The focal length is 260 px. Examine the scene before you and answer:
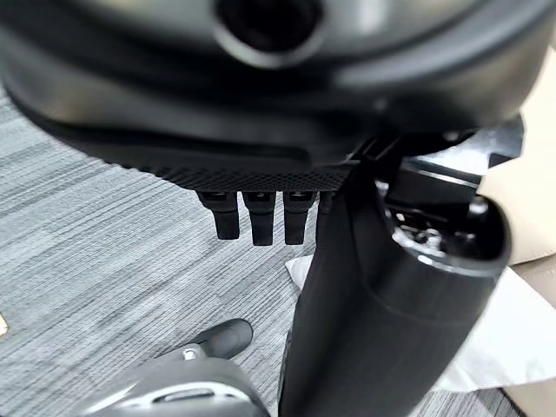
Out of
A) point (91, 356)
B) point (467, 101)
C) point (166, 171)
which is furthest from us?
point (91, 356)

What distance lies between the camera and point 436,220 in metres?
0.066

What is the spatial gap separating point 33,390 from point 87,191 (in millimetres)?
405

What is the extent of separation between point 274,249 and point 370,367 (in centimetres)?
60.6

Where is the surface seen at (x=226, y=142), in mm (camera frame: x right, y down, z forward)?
(-15, -18, 63)

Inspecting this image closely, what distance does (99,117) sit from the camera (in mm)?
56

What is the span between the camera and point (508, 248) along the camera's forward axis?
6.1 cm

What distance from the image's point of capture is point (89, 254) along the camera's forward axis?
0.569 meters

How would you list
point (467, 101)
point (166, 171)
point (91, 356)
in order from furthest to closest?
point (91, 356), point (166, 171), point (467, 101)

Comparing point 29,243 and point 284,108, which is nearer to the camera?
point 284,108

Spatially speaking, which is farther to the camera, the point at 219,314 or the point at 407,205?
the point at 219,314

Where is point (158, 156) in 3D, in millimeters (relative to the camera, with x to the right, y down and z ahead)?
(-33, -15, 66)

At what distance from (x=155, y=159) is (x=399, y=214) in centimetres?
6.3

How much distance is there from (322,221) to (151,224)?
60.7 centimetres

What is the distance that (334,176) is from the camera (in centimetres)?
7.9

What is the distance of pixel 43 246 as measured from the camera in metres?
0.553

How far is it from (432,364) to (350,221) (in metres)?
0.046

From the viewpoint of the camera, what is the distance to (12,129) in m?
0.604

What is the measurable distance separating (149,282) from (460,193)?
0.639 m

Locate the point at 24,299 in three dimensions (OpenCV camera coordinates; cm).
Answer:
(-52.8, 16.1, 51.6)

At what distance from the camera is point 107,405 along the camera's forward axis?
12.2 centimetres

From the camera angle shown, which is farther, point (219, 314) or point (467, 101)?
point (219, 314)

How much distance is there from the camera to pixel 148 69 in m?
0.052
